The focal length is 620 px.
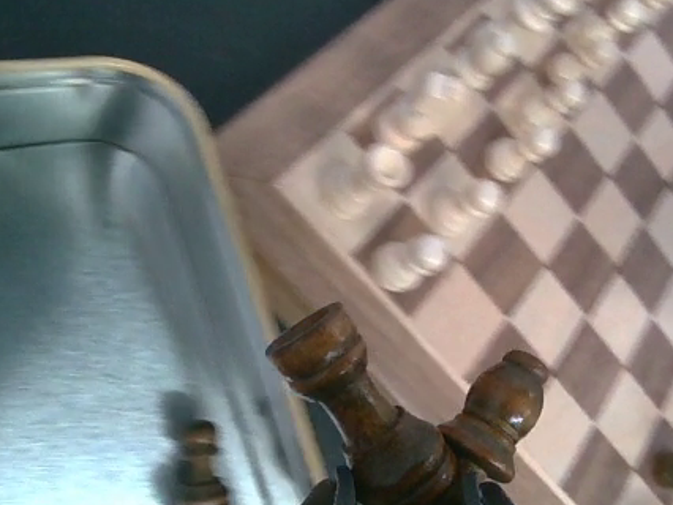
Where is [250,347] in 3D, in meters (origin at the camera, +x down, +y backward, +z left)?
(0.026, -0.167, 0.022)

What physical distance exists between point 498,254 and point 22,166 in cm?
15.8

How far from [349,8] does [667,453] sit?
0.227 m

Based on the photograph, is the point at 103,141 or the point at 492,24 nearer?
the point at 103,141

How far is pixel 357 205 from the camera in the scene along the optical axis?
199mm

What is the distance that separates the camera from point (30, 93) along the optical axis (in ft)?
0.506

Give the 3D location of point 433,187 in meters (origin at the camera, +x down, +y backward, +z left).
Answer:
(-0.023, -0.224, -0.036)

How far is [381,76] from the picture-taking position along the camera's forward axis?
0.742 feet

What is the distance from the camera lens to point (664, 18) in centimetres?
31.2

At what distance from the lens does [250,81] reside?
23.1cm

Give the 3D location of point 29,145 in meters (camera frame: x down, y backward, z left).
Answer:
(-0.030, -0.190, 0.087)

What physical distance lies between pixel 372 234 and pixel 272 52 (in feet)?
0.265

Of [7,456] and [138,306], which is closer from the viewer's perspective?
[7,456]

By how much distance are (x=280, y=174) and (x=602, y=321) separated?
0.146 metres

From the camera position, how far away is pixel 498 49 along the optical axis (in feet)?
0.650

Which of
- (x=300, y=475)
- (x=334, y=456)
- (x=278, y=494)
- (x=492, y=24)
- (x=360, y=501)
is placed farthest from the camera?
(x=492, y=24)

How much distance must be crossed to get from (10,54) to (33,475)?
0.123m

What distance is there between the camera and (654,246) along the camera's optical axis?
270 mm

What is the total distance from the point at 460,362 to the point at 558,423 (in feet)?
0.165

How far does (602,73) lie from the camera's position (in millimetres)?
281

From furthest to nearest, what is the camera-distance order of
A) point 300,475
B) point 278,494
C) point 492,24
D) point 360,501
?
point 492,24
point 278,494
point 300,475
point 360,501

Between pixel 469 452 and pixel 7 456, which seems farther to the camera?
pixel 7 456

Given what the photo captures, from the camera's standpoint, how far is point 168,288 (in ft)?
0.650
